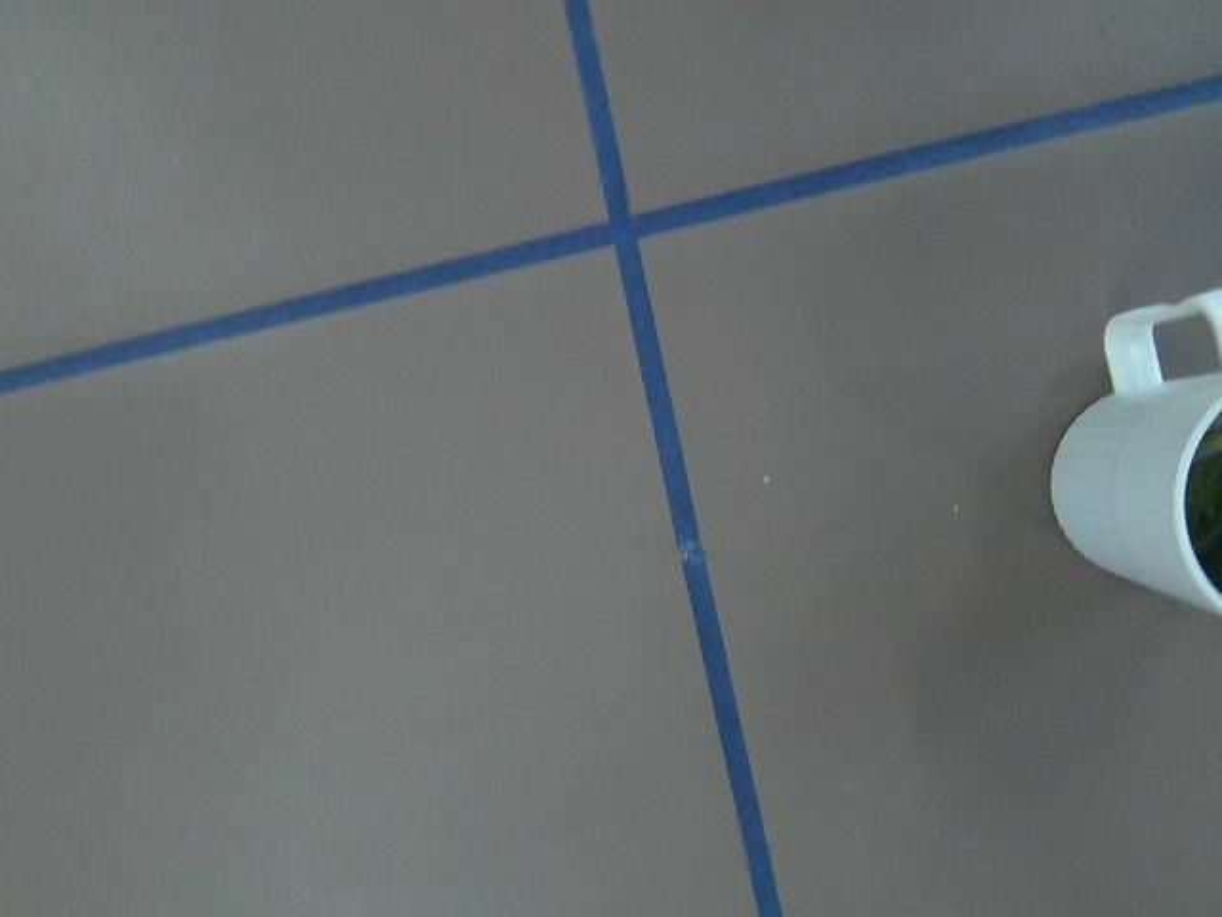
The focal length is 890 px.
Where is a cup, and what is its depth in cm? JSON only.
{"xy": [1121, 463], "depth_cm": 31.1}
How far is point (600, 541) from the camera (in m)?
0.376
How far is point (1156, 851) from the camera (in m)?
0.368
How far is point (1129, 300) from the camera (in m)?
0.363
